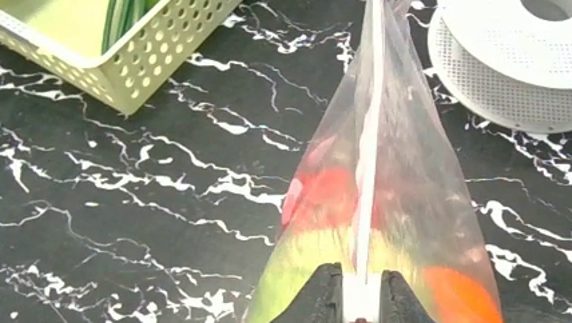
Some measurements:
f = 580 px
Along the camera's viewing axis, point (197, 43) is 0.571 metres out.
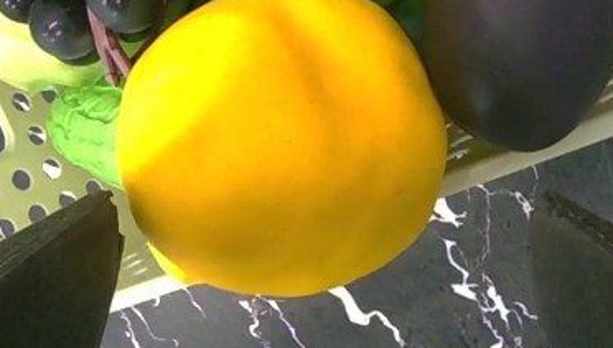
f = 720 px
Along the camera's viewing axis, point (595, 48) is 0.145 metres out.
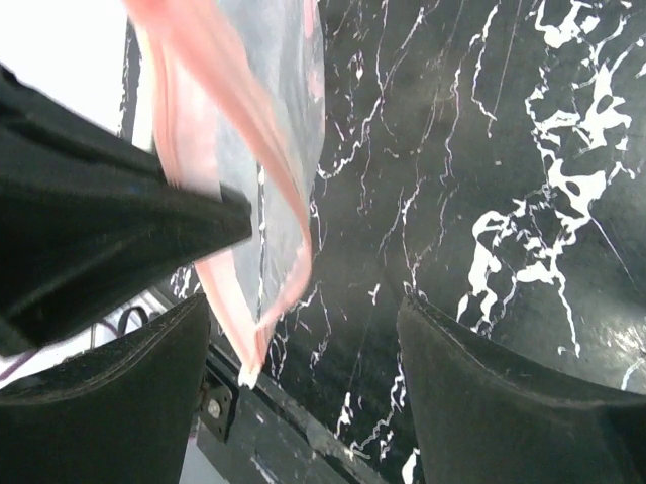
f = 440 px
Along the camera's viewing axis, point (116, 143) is 0.127 metres out.
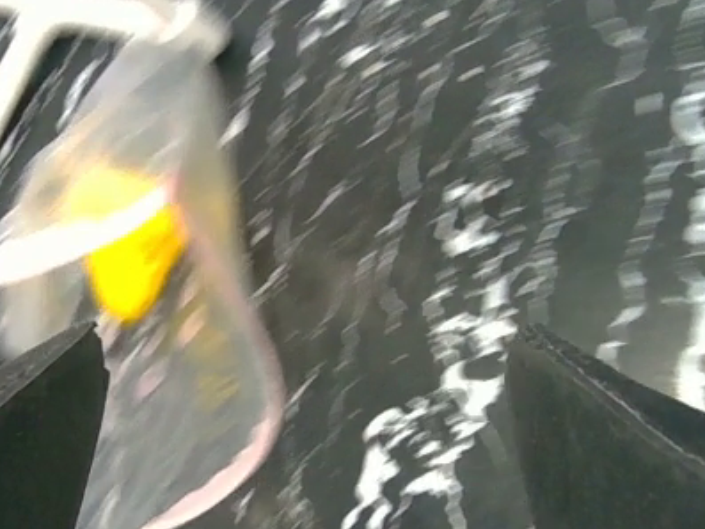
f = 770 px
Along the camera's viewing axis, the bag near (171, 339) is 0.452 metres out.
